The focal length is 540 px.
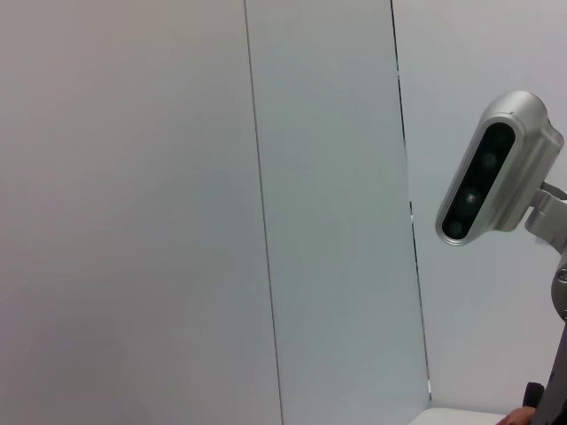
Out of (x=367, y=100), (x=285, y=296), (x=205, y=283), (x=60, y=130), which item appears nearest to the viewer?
(x=60, y=130)

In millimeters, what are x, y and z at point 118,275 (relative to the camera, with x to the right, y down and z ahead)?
(-114, 44, 390)

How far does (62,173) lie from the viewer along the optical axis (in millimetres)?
361

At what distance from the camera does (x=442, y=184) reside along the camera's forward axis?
0.870 m

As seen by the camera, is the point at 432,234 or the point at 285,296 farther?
the point at 432,234

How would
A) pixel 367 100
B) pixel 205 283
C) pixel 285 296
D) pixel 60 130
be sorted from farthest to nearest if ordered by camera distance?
pixel 367 100, pixel 285 296, pixel 205 283, pixel 60 130

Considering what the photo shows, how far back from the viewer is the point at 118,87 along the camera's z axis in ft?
1.339

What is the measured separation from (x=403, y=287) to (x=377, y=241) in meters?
0.110

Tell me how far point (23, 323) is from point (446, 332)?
71.0 centimetres

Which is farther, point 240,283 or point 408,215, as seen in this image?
point 408,215

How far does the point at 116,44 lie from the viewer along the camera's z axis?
16.17 inches

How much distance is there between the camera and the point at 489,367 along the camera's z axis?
2.776 ft

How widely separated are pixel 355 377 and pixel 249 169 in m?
0.314

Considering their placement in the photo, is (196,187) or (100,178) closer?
(100,178)

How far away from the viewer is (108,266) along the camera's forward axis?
15.11 inches

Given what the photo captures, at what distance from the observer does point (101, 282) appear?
378 mm

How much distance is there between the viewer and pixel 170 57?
45.7 centimetres

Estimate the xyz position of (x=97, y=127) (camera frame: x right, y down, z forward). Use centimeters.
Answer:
(-12.9, -6.3, 38.8)

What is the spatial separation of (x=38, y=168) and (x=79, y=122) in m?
0.047

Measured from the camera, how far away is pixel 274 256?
1.819 feet

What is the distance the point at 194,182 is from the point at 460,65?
55.2 cm

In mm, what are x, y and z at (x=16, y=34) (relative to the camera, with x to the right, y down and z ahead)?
(-165, -114, 345)

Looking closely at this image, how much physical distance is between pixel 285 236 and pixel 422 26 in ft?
1.609
